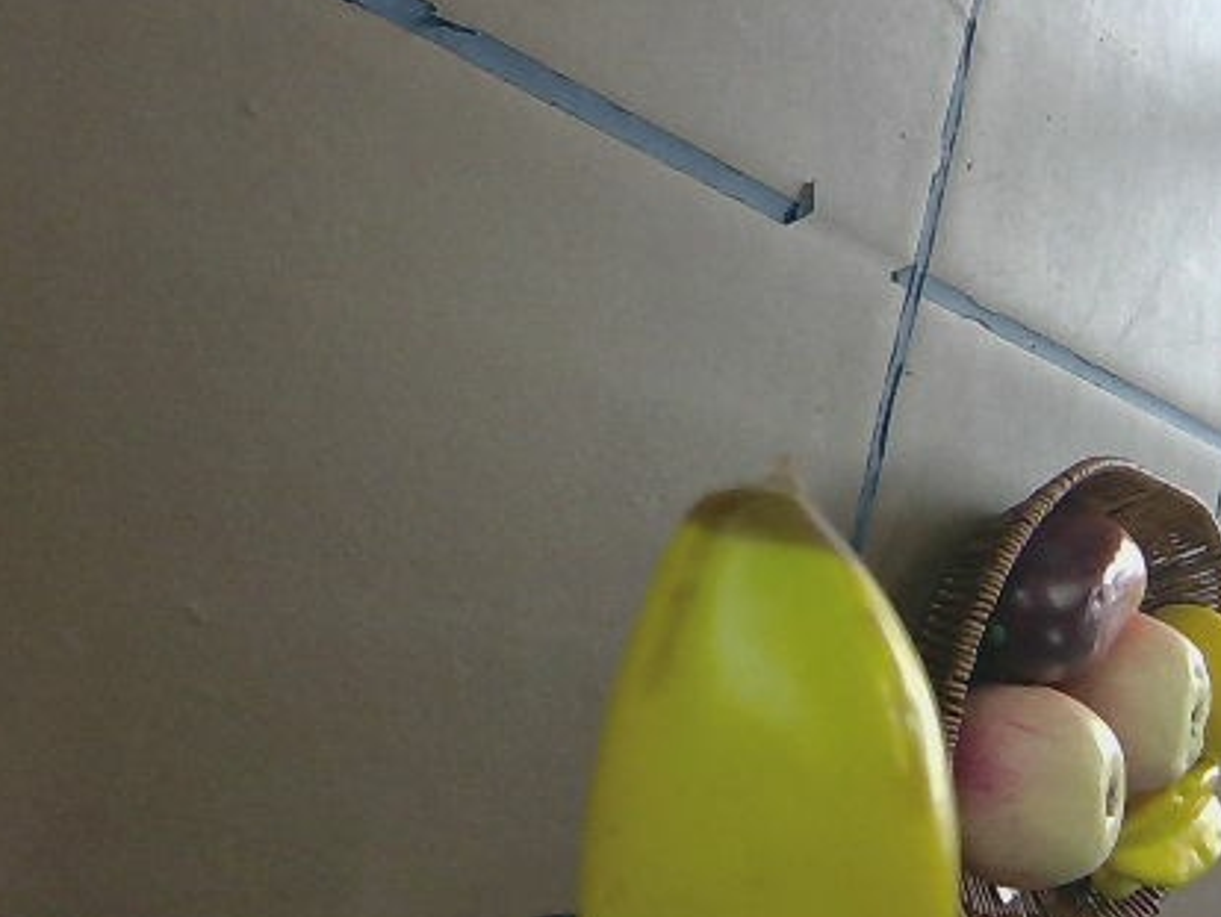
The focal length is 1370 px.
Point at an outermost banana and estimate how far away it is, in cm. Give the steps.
Location: (774, 791)
Edge pixels: (609, 716), (933, 716)
Apparent size = 933 - 609 = 324 px
Physical size ≈ 3.3 cm
Distance from the camera = focal length * physical size / apparent size = 1370 * 3.3 / 324 = 14.0 cm
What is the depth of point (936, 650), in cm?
55.5
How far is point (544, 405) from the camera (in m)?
0.421
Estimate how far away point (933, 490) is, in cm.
59.6
